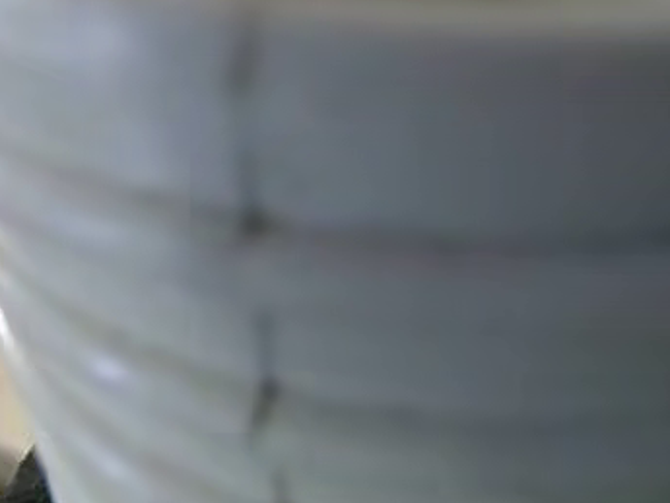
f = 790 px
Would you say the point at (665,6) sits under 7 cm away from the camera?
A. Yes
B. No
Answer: B
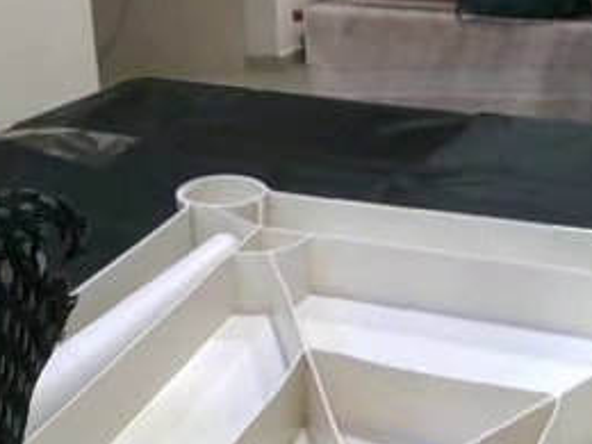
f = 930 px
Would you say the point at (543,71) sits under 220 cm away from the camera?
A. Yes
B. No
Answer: A
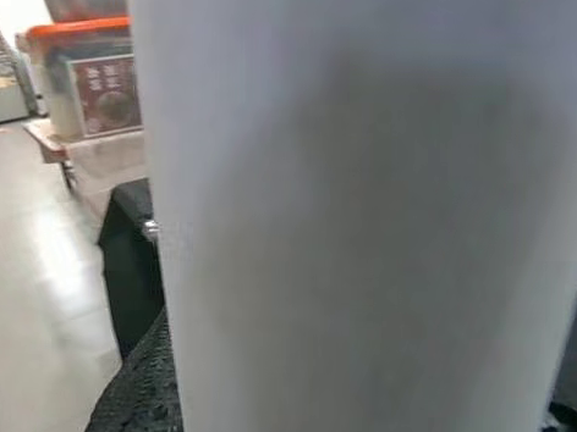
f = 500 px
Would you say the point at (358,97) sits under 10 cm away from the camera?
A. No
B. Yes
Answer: B
